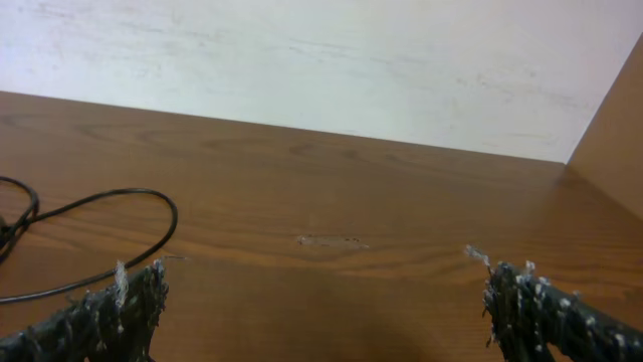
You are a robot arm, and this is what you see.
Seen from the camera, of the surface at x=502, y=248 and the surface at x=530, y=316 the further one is the surface at x=502, y=248.
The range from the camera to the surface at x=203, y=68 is 56cm.
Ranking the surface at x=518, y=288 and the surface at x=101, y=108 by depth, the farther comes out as the surface at x=101, y=108.
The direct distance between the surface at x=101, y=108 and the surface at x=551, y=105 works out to 82cm.
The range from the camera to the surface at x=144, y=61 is 55cm.
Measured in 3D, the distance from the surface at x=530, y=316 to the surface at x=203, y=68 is 59cm.
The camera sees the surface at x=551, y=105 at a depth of 60cm.
